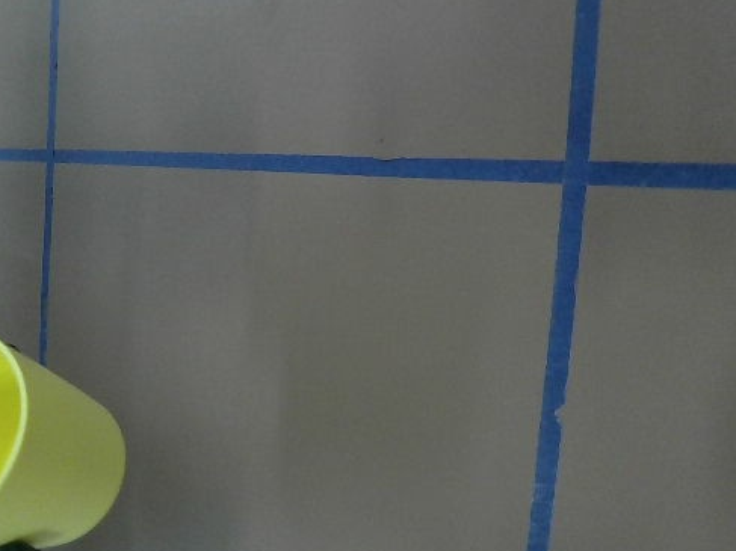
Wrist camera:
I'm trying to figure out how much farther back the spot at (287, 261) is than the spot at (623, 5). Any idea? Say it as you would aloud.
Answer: Ten centimetres.
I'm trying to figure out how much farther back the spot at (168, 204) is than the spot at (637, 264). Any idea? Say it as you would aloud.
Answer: Fifteen centimetres.
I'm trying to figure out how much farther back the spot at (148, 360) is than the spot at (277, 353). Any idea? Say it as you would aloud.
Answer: Six centimetres.
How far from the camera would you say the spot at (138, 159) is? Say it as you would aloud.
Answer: Forty-six centimetres.
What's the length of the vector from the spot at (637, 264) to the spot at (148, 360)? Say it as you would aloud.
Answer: Thirty-one centimetres.
